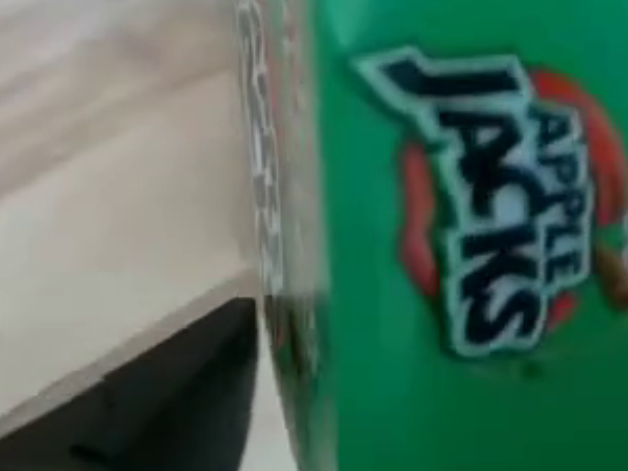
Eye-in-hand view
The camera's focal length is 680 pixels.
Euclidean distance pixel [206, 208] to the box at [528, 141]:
0.124m
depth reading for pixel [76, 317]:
0.169m
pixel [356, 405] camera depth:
0.056m
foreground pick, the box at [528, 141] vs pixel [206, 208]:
The box at [528, 141]
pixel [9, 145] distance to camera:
0.156m
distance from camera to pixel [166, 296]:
0.171m
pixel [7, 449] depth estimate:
0.063m
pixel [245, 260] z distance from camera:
0.173m
